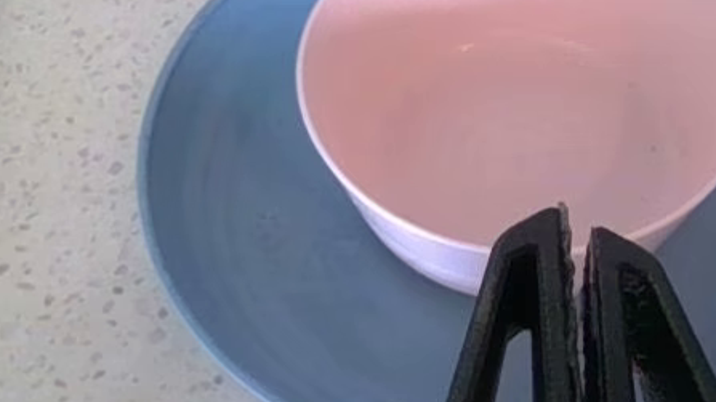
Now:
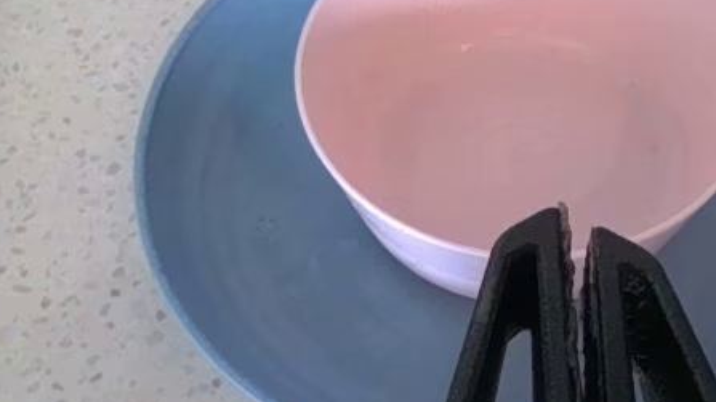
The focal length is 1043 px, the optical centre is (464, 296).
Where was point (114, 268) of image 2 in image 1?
[117, 266]
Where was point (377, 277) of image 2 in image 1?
[377, 275]
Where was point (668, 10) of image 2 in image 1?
[666, 10]
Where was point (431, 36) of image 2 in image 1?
[431, 36]
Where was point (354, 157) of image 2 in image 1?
[355, 156]
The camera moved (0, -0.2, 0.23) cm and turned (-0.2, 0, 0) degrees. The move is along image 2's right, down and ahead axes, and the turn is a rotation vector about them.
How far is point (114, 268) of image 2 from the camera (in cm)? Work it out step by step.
Match in image 1: (117, 266)
Lens distortion: small
Without the rotation = (117, 266) rotated by (0.2, 0, 0) degrees = (117, 262)
Disparity in y = 262 - 268 = -6 px, too small to triangulate
Depth by eye ≈ 30.2 cm
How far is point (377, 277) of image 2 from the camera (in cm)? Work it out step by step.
Match in image 1: (377, 275)
Lens distortion: small
Without the rotation = (377, 275) rotated by (0.2, 0, 0) degrees = (377, 271)
Disparity in y = 271 - 277 = -6 px, too small to triangulate
Depth by eye ≈ 29.1 cm
